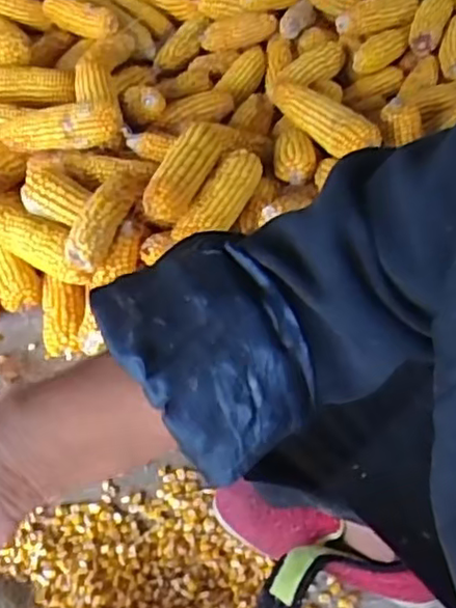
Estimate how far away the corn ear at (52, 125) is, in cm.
84.0
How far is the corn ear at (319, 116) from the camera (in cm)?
92.4
